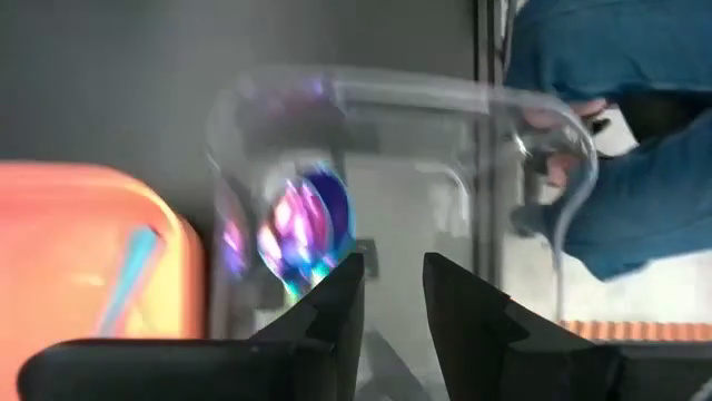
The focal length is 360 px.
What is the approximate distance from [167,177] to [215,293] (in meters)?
0.08

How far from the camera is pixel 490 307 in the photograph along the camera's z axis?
70mm

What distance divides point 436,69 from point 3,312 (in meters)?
0.31

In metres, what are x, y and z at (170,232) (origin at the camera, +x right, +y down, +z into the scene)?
(-0.117, 0.017, 0.222)

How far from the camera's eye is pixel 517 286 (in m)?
0.27

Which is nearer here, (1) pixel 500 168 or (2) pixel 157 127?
(2) pixel 157 127

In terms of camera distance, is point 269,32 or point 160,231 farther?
point 269,32

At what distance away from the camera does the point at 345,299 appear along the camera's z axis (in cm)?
7.3

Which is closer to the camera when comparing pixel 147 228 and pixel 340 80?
pixel 147 228

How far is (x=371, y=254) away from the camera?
25.1cm

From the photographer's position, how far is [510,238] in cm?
27.0

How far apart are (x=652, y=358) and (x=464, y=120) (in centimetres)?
25.1

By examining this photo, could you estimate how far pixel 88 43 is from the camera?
225 millimetres

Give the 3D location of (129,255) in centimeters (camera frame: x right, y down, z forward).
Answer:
(-14.1, 3.1, 21.9)

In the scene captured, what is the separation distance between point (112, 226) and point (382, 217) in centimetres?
17.0

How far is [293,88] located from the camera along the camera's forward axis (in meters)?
0.25

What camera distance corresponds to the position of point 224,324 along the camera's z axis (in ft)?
0.76
